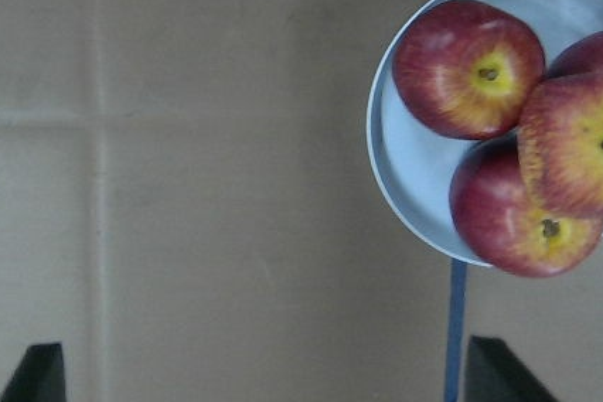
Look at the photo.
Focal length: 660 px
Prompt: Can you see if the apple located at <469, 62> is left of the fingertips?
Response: no

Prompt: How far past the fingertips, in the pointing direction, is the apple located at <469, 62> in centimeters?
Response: 18.2 centimeters

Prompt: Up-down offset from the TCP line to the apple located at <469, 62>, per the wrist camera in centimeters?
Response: up 6.9 centimeters

